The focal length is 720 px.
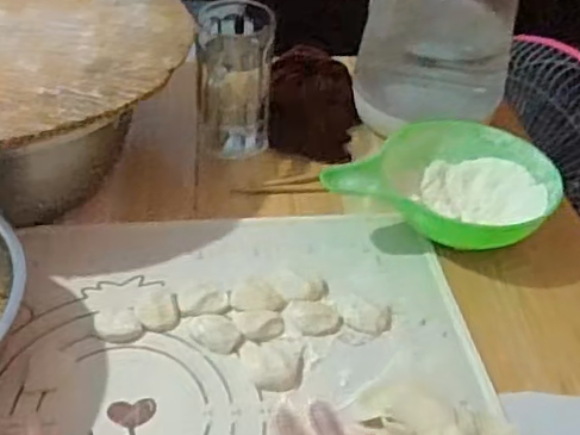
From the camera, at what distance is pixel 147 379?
20.53 inches

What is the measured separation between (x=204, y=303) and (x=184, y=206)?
0.127 meters

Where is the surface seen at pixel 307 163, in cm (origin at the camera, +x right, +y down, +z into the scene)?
(1.6, -5.4, 73.5)

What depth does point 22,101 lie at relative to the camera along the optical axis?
55.7 centimetres

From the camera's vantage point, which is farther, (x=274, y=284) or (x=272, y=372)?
(x=274, y=284)

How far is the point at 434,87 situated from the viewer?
77.1 cm

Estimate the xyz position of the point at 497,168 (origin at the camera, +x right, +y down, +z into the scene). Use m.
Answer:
(0.186, -0.045, 0.692)

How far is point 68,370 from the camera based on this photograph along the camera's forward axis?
0.517m

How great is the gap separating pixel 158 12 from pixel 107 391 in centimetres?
37.4

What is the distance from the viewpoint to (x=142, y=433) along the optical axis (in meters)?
0.491

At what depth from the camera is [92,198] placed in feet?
2.187

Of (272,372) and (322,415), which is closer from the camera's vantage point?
(322,415)

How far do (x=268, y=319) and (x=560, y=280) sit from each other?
0.247 m

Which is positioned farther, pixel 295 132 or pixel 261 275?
pixel 295 132

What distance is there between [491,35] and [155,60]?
12.92 inches

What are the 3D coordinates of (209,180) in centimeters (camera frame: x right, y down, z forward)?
(-8.0, -3.6, 69.9)

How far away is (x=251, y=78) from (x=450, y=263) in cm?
25.5

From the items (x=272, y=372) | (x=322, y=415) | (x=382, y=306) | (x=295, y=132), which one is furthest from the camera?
(x=295, y=132)

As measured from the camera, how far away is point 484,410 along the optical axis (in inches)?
20.95

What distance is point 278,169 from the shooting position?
0.724 metres

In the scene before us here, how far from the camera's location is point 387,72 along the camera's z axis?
2.575ft

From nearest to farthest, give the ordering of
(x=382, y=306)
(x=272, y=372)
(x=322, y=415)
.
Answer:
(x=322, y=415) → (x=272, y=372) → (x=382, y=306)

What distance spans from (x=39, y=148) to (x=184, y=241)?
0.528 feet
